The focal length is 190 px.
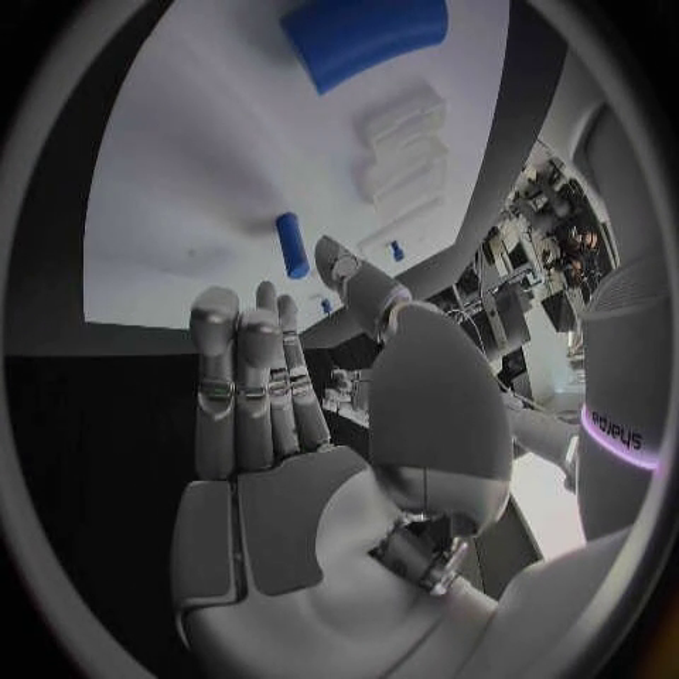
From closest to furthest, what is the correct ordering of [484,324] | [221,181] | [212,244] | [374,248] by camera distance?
[221,181] → [212,244] → [374,248] → [484,324]

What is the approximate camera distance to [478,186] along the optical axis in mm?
175

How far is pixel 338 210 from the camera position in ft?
0.51

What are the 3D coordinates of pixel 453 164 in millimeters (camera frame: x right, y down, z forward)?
(116, -136, 133)

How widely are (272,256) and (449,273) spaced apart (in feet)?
1.75

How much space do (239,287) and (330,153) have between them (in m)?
0.15

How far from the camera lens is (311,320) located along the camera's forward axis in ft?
1.32

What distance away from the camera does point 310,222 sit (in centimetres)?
15.6

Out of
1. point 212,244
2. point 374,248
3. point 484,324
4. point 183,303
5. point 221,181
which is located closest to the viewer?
point 221,181

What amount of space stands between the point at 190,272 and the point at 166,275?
22 mm

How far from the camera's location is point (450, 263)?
424 mm

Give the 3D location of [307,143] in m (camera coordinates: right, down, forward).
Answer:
(-0.016, -0.096, 0.092)

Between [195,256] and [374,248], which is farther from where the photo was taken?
[374,248]

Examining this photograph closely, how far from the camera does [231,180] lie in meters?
0.09

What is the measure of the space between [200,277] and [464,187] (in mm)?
297

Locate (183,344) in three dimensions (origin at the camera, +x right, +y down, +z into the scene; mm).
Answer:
(-248, 7, 254)

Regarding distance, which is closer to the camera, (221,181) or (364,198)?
(221,181)

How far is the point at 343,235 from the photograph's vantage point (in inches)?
7.46

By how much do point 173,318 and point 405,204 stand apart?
0.28 metres

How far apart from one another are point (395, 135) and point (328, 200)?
6.7cm

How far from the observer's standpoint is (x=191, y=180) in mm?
75

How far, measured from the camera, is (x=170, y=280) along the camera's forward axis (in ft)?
0.42

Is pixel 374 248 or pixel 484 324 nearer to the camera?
pixel 374 248
